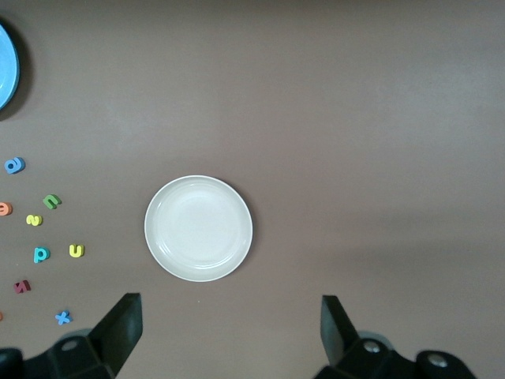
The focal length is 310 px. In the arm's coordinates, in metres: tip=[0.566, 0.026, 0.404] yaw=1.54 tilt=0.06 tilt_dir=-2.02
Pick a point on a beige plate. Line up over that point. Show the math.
Beige plate: pixel (198, 227)
Going straight down, the gripper lands at: (259, 203)
Gap right in the picture ~ -0.115 m
Gap up in the picture ~ -0.046 m
Picture right, in the arm's axes = (cos(yaw), sin(yaw)) = (cos(1.54), sin(1.54)) = (0.031, 1.000)
Picture up, in the arm's axes = (-sin(yaw), cos(yaw)) = (-1.000, 0.031)
Move = gap right * picture right + gap up * picture up = -0.115 * (0.031, 1.000) + (-0.046) * (-1.000, 0.031) = (0.042, -0.116) m
Target = tip + move = (0.566, 0.026) + (0.042, -0.116) = (0.608, -0.090) m
Distance to move = sqrt(0.042**2 + (-0.116)**2) = 0.123 m
Lined up before moving (within 0.02 m)? 0.123 >= 0.02, so no
